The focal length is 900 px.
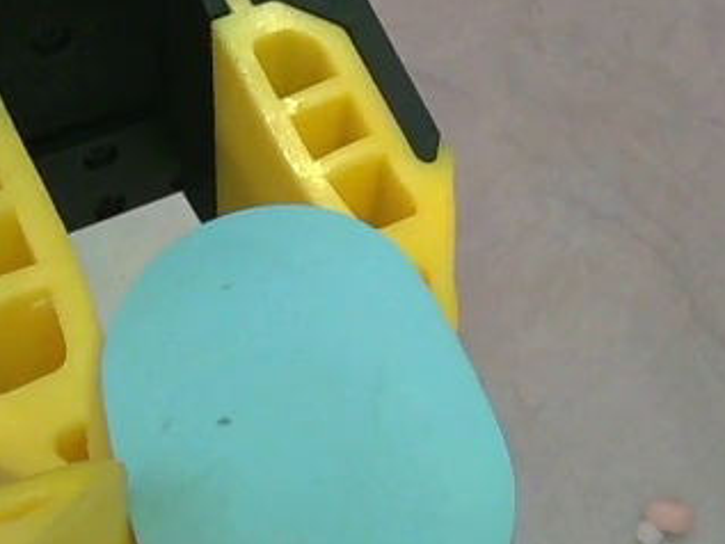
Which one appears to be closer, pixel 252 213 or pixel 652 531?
pixel 252 213

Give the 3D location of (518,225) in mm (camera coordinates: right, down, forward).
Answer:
(89, -27, 507)

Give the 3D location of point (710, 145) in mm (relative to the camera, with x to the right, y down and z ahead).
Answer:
(208, -75, 514)

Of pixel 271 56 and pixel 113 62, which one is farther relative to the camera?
pixel 113 62

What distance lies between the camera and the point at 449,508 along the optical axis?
9.5 centimetres

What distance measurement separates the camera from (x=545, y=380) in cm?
45.9

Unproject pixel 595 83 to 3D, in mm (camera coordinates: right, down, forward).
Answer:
(148, -119, 550)

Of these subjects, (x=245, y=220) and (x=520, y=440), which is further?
(x=520, y=440)

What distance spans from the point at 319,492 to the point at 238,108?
0.063 meters

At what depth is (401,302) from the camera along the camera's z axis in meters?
0.110

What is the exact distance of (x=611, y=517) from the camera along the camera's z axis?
0.421m

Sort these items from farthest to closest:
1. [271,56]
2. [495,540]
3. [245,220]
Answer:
1. [271,56]
2. [245,220]
3. [495,540]

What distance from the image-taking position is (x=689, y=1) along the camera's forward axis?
0.574 metres

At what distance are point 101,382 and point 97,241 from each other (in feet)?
1.495

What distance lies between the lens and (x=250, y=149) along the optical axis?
0.140m

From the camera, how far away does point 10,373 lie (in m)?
0.120

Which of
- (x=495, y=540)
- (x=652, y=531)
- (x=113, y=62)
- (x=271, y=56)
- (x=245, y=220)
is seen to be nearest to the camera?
(x=495, y=540)

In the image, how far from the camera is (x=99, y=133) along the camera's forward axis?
0.555 feet

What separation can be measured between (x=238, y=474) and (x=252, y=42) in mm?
65

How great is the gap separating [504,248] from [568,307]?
51mm

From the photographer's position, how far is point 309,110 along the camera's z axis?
5.24 inches

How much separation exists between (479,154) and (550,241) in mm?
74

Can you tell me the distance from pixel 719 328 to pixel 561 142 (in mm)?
146
